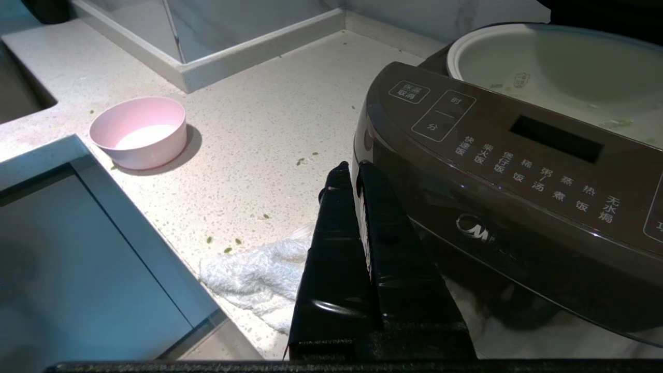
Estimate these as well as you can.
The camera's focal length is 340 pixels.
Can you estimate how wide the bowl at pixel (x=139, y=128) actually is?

0.118 m

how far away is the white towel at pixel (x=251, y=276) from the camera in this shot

0.301 m

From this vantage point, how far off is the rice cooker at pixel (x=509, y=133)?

0.174 m

